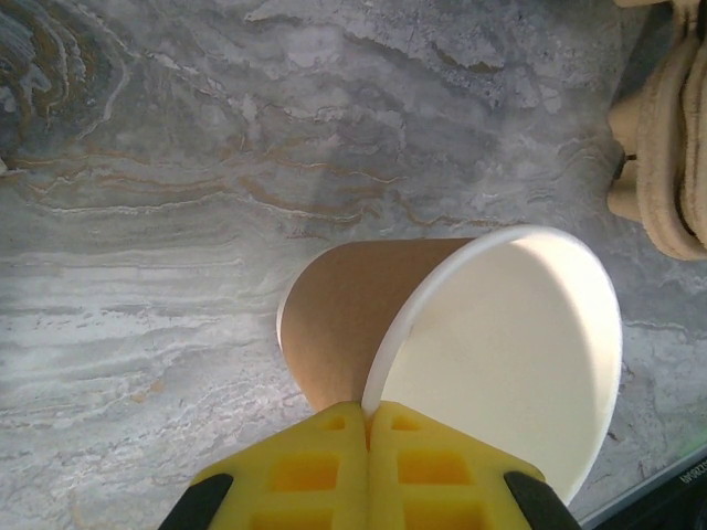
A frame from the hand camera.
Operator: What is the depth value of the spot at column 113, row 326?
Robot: 15.9 cm.
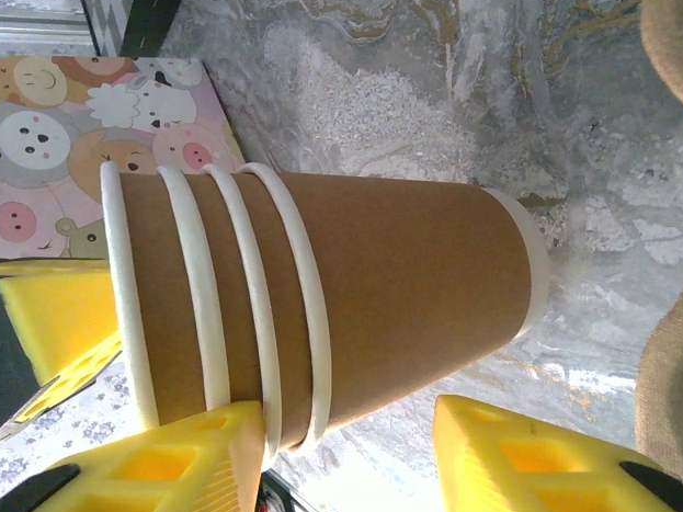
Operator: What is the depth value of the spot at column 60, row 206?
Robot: 26.3 cm.
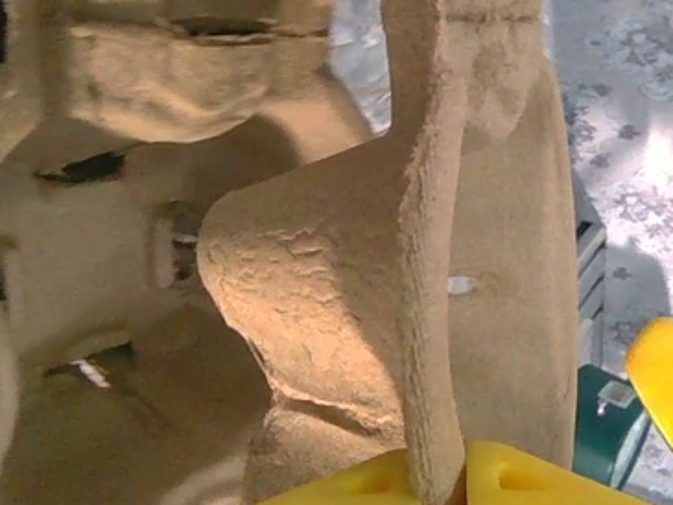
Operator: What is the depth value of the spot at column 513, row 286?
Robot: 15.4 cm.
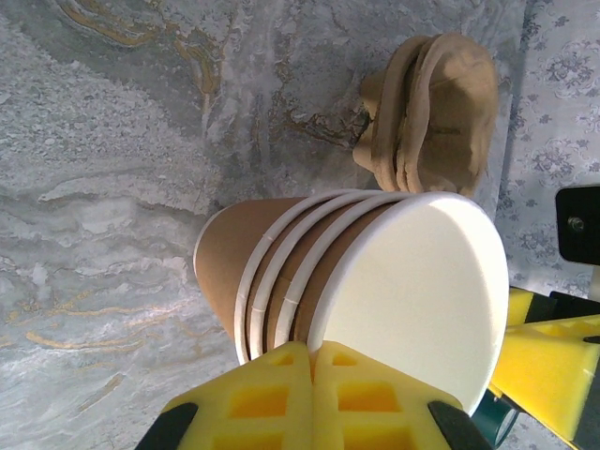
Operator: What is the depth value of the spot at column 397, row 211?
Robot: 9.2 cm.
